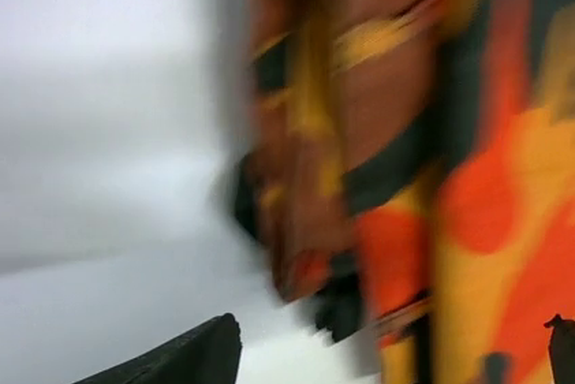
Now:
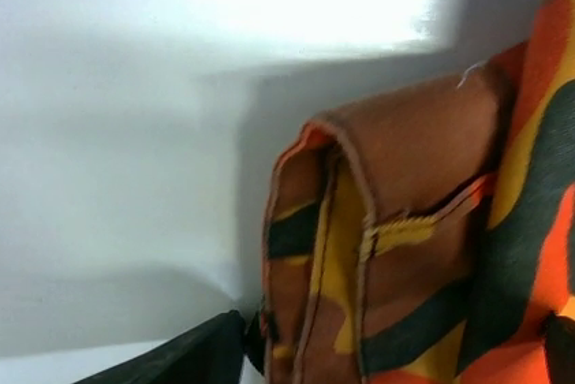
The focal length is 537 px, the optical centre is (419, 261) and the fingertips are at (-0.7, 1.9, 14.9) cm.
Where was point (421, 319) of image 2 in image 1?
[399, 143]
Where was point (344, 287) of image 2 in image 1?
[327, 118]
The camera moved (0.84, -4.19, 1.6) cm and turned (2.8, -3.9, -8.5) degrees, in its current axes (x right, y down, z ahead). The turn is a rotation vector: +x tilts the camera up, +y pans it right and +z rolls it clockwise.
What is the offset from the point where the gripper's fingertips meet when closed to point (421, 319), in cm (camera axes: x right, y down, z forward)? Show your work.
Same point in image 1: (399, 143)
Lens distortion: small
With the camera's turn undone = (399, 143) rotated by (-2.8, 3.9, 8.5) degrees = (451, 171)
Shift in y = 171 - 319 = -148 px
Pixels from centre = 171 - 261 = -90 px
Depth = (focal length * move down - pixels from centre * move ahead) / shift = (537 * (-4.19) - (-90) * 1.6) / (-148) = (-2250.03 - (-144)) / (-148) = -2106.03 / (-148) = 14.2 cm
Right of the camera = (x - centre x) * depth / focal length = (421 - 419) * 14.2 / 537 = 0.1 cm
Down from the camera = (y - centre y) * depth / focal length = (319 - 261) * 14.2 / 537 = 1.5 cm
From the fingertips = (right, down, depth) - fingertips = (0.1, 1.5, 14.2) - (-0.7, 1.9, 14.9) = (0.8, -0.4, -0.7) cm
Would closing now pinch that exact spot? yes
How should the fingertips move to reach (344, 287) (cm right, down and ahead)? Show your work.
Same point in image 1: (327, 118)
Lens distortion: small
With the camera's turn undone = (327, 118) rotated by (-2.8, 3.9, 8.5) degrees = (385, 138)
Shift in y = 138 - 287 = -149 px
Pixels from centre = 138 - 261 = -123 px
Depth = (focal length * move down - pixels from centre * move ahead) / shift = (537 * (-4.19) - (-123) * 1.6) / (-149) = (-2250.03 - (-196.8)) / (-149) = -2053.23 / (-149) = 13.8 cm
Right of the camera = (x - centre x) * depth / focal length = (344 - 419) * 13.8 / 537 = -1.9 cm
Down from the camera = (y - centre y) * depth / focal length = (287 - 261) * 13.8 / 537 = 0.7 cm
From the fingertips = (right, down, depth) - fingertips = (-1.9, 0.7, 13.8) - (-0.7, 1.9, 14.9) = (-1.2, -1.2, -1.1) cm
Would closing now pinch that exact spot? maybe
